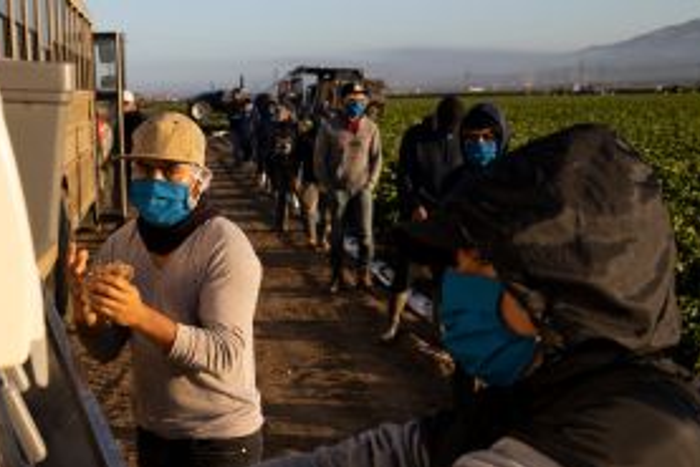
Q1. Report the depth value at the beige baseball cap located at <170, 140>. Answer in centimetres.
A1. 492.7 centimetres.

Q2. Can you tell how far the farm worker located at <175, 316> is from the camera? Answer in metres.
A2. Roughly 4.933 metres from the viewpoint.

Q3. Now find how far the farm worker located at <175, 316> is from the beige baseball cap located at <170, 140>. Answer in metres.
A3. Roughly 0.473 metres in a straight line.

